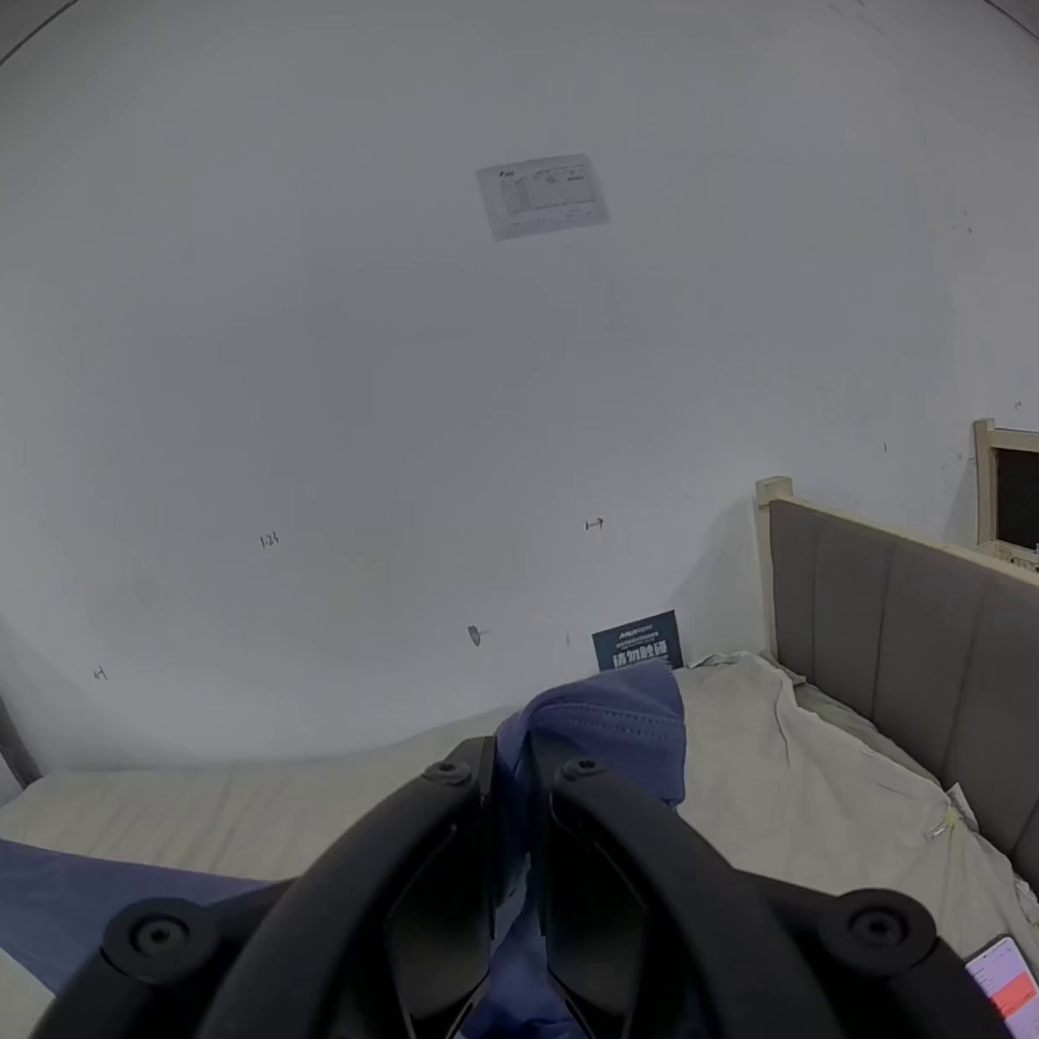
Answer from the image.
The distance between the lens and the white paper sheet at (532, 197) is 759 mm.
